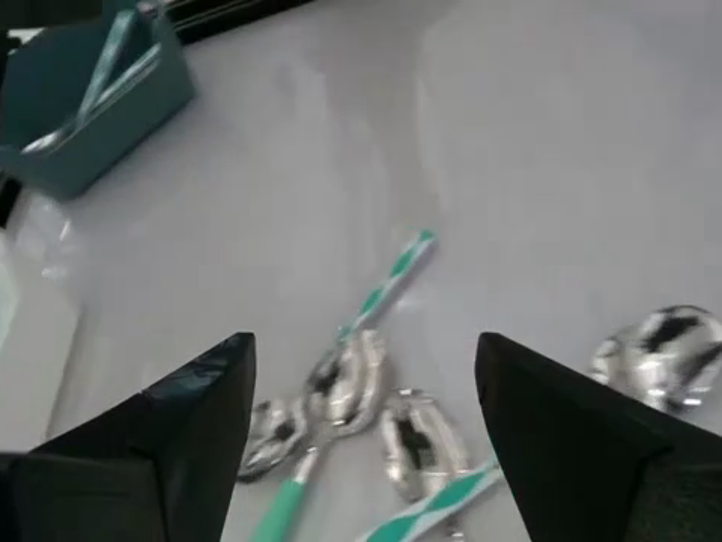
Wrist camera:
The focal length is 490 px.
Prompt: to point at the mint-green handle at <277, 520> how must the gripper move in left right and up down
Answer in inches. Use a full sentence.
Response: Aligning the claw with the mint-green handle at <277, 520> in the gripper frame takes 1.3 in to the left and 5.4 in down.

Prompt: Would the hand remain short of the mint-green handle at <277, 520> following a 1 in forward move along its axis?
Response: yes

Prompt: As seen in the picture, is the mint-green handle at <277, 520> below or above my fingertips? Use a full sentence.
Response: In the picture, the mint-green handle at <277, 520> is below the fingertips.

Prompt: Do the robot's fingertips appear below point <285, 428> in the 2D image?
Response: No.

